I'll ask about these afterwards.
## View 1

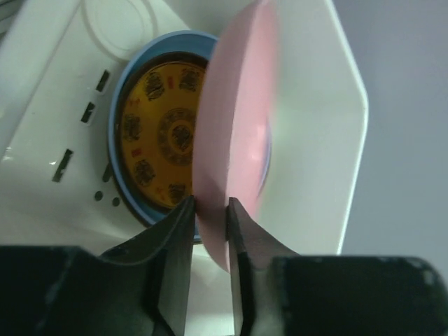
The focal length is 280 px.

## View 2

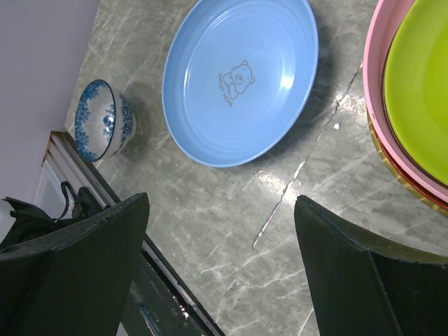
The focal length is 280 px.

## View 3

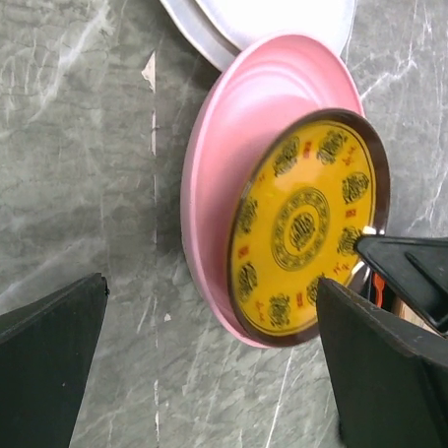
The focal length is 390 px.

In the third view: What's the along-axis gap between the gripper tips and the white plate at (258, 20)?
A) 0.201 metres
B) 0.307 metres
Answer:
A) 0.201 metres
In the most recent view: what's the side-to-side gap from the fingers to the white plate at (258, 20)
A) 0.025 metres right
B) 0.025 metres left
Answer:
A) 0.025 metres right
